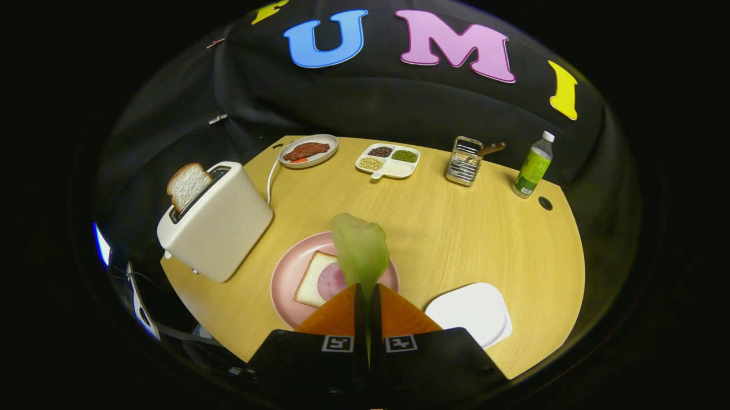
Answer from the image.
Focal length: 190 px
viewer distance to the white toaster seen at (219, 225):
229 mm
the round wooden table seen at (485, 240) → the pink plate seen at (285, 273) length:
361 mm
range to the pink plate seen at (285, 273):
260 mm
the spot at (459, 101) vs the round wooden table seen at (485, 240) farther:
The spot at (459, 101)
camera range to the spot at (284, 264):
266 mm
